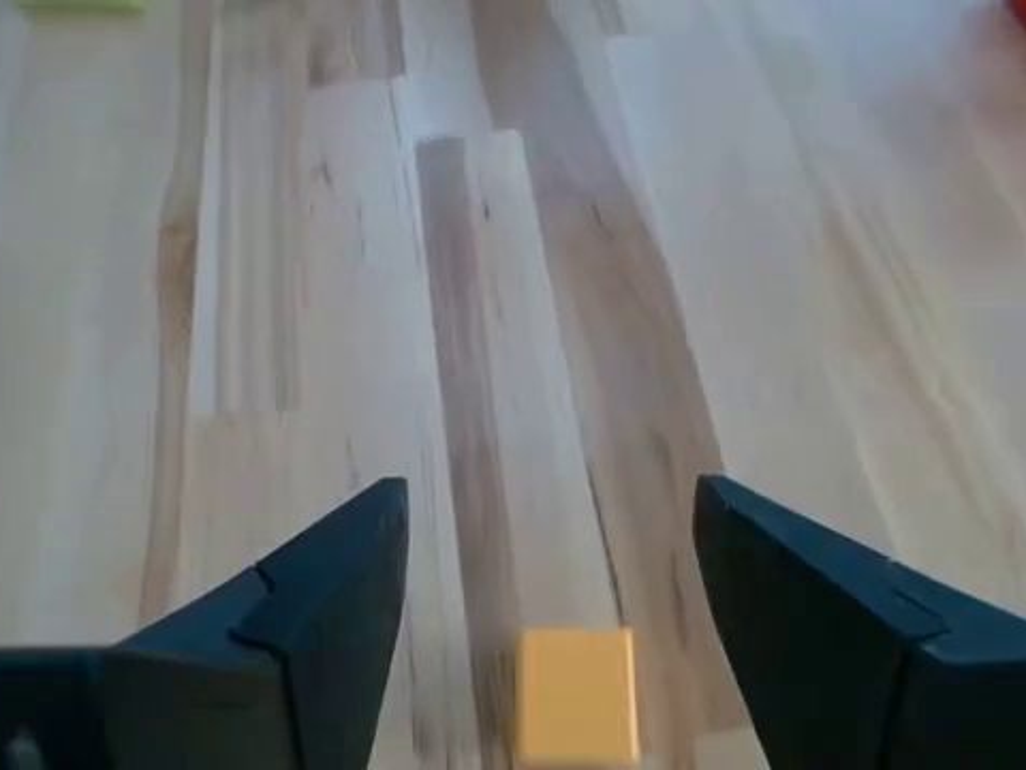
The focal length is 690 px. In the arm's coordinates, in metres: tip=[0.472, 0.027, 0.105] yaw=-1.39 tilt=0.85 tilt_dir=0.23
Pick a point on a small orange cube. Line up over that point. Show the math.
Small orange cube: at (576, 689)
Where the gripper would land: (551, 621)
Gap right in the image ≈ 0.004 m
Gap up in the image ≈ -0.021 m
Image right, in the arm's axes = (cos(yaw), sin(yaw)) = (cos(-1.39), sin(-1.39)) = (0.180, -0.984)
Image up, in the arm's axes = (-sin(yaw), cos(yaw)) = (0.984, 0.180)
Move = gap right × image right + gap up × image up = 0.004 × (0.180, -0.984) + (-0.021) × (0.984, 0.180) = (-0.020, -0.008) m
Target = tip + move = (0.472, 0.027) + (-0.020, -0.008) = (0.452, 0.019) m
Length of the move = √((-0.020)² + (-0.008)²) = 0.022 m
Lined up before the move (within 0.02 m)? 0.022 ≥ 0.02, so no
